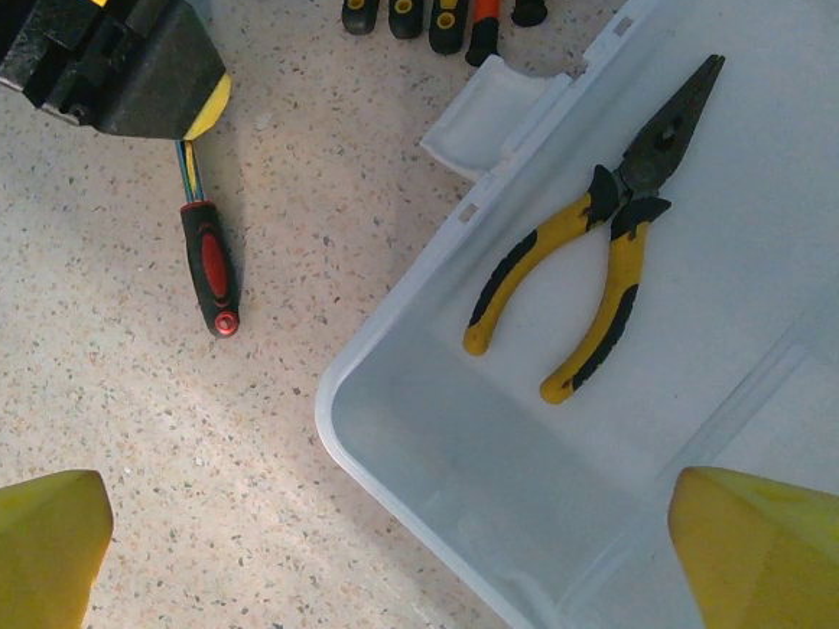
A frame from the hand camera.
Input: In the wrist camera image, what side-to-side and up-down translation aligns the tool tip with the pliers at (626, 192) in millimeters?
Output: 102 to the right; 3 up
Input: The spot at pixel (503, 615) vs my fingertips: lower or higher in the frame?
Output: Lower
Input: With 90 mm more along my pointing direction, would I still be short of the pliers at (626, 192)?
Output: Yes
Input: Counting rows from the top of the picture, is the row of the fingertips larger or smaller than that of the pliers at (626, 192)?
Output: Larger
